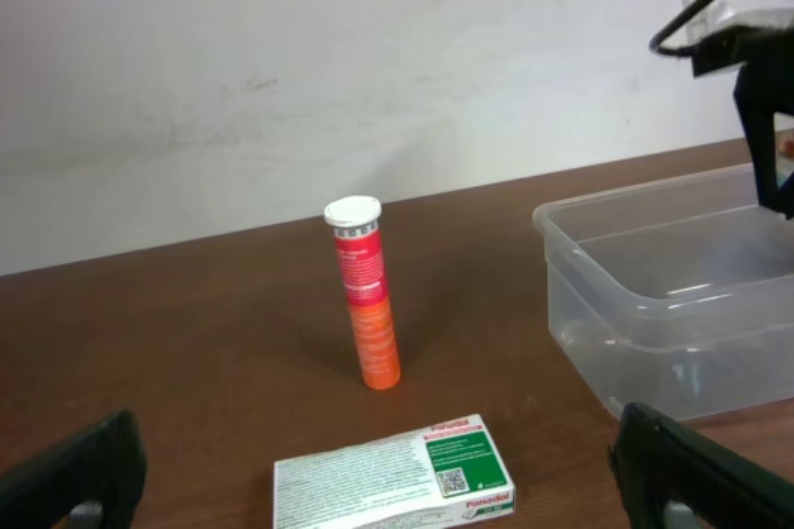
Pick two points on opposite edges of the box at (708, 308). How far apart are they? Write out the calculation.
Real size ≈ 16.0 cm
Endpoints: (682, 177), (728, 408)
Size in pixels = √((728 - 682)² + (408 - 177)²) = 236 px
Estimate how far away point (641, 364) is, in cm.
26.2
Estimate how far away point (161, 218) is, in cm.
61.3
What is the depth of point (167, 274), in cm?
55.3
